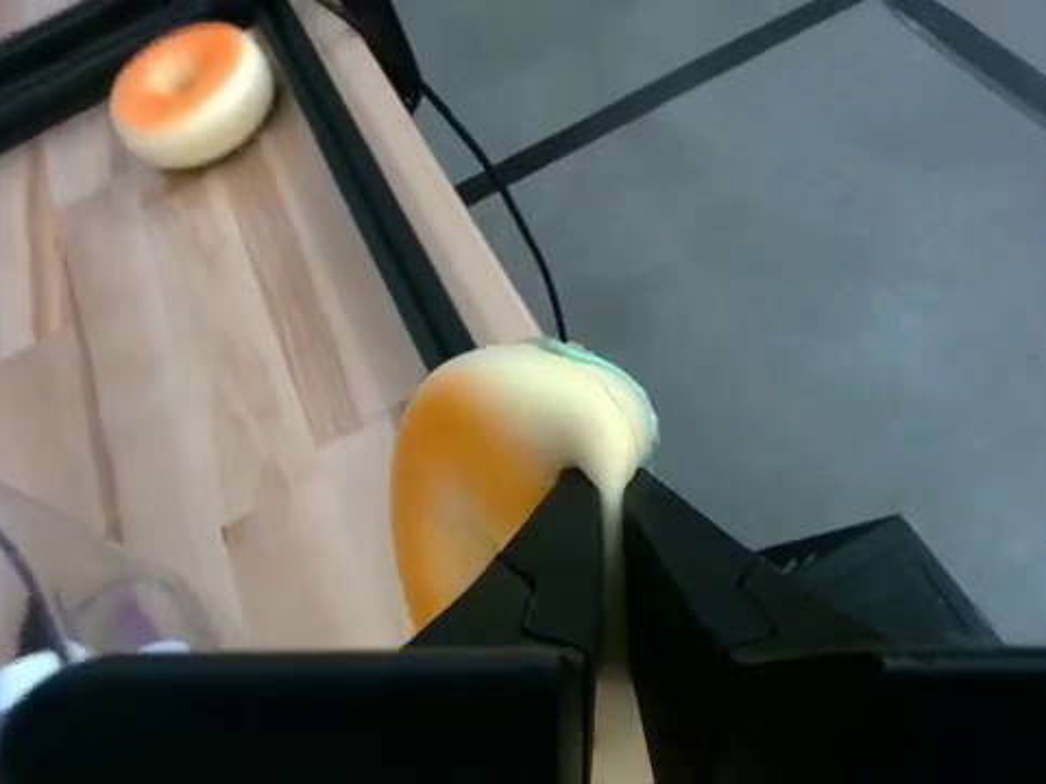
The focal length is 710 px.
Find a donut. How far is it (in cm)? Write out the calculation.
Position in the image: (195, 86)
Edges: (117, 134), (267, 59)
Span in pixels = √((267 − 117)² + (134 − 59)²) = 168 px
True span ≈ 8.1 cm
Depth = focal length × true span ÷ span in pixels = 710 × 8.1 ÷ 168 = 34.2 cm
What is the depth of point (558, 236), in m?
1.325
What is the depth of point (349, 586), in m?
0.241
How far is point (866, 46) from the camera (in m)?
1.368
